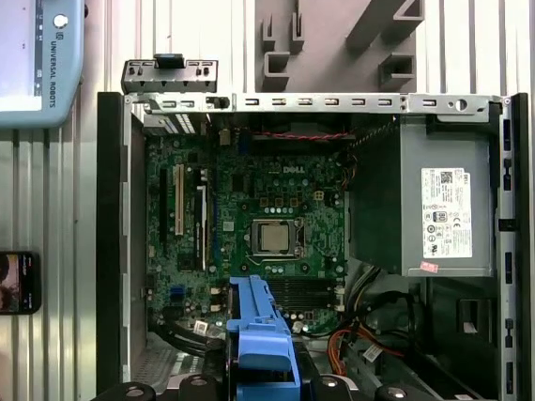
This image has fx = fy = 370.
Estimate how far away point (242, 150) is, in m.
0.447
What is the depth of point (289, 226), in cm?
45.1
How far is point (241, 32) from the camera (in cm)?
48.0
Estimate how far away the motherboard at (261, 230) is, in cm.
45.5
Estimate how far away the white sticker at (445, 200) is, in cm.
31.7
